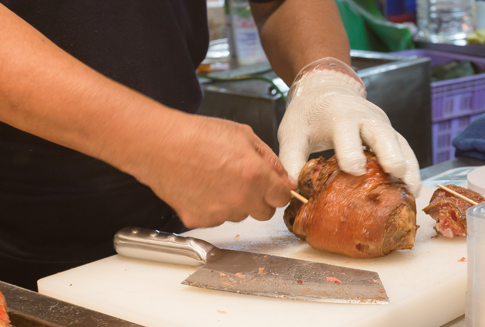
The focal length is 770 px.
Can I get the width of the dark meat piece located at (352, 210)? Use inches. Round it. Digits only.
5

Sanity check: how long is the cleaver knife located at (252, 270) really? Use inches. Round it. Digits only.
11

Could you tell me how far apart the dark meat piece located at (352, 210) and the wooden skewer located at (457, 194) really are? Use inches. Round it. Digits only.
5

